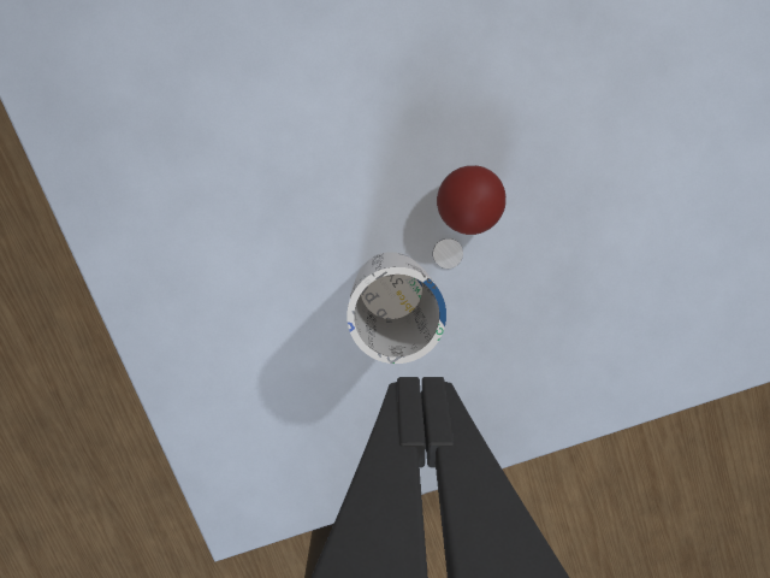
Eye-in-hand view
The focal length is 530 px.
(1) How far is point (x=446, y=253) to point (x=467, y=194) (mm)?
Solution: 52 mm.
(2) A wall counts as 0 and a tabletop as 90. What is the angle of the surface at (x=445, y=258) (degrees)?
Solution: 90°.
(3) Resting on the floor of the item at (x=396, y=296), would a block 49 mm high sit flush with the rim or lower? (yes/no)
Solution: Yes.
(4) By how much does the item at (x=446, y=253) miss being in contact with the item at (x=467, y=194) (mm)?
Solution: 11 mm.
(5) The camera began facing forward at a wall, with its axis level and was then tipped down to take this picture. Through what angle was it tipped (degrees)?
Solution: 79°.
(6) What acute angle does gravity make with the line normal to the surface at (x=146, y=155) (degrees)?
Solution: 0°.
